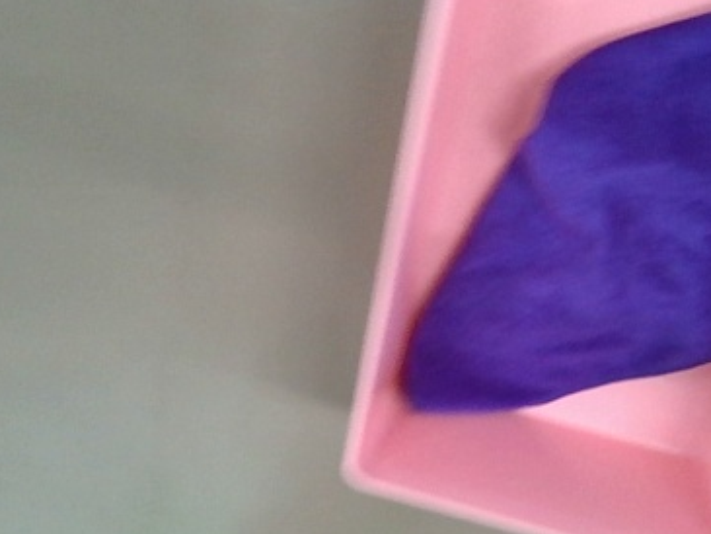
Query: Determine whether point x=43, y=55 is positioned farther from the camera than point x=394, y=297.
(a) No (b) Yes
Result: (b) Yes
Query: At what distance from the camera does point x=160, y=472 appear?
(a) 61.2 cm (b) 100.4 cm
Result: (a) 61.2 cm
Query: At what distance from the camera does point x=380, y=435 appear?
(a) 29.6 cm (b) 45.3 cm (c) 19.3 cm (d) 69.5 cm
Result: (b) 45.3 cm
